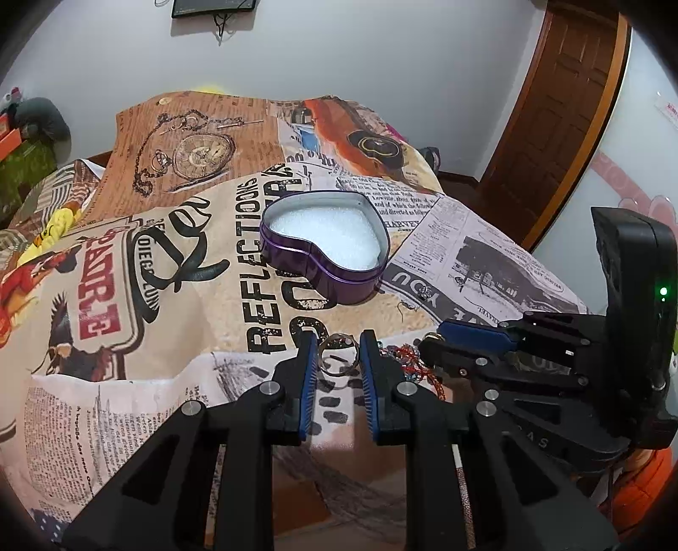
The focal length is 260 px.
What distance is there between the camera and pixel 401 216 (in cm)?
27.9

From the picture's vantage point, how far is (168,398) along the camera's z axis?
0.113 metres

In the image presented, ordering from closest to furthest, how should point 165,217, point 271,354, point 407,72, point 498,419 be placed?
point 498,419 < point 271,354 < point 165,217 < point 407,72

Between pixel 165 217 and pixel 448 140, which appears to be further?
pixel 448 140

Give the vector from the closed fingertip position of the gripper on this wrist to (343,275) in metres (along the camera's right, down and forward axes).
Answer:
(0.003, -0.034, 0.039)

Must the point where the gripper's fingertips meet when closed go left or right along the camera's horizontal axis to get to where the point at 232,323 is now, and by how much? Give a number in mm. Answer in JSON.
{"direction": "left", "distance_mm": 62}

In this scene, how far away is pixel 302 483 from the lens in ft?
0.290

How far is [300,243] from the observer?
0.579ft

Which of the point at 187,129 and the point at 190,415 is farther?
the point at 187,129

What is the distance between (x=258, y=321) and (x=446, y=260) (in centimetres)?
18.4

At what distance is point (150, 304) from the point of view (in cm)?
16.6

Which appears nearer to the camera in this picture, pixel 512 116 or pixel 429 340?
pixel 429 340

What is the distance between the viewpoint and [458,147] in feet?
5.622

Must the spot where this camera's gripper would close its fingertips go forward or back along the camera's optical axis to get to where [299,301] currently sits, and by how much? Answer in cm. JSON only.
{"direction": "forward", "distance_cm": 4.7}

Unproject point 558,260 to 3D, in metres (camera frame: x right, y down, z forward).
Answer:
(0.996, -0.057, 0.875)

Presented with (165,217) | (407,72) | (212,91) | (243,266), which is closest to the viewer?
(243,266)

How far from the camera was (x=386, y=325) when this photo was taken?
6.98 inches

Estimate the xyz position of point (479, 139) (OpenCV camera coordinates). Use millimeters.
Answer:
(1133, -1080, 1680)

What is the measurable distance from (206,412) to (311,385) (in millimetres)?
38

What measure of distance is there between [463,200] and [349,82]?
1.165 m

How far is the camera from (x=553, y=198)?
82.4 centimetres

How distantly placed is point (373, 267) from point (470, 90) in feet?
6.299

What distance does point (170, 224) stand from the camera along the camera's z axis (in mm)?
218

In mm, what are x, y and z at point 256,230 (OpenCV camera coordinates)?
(-72, -37, 216)

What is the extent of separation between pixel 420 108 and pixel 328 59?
2.275 feet

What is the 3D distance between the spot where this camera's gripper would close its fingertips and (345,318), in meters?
0.049

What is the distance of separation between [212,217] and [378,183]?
0.202 m
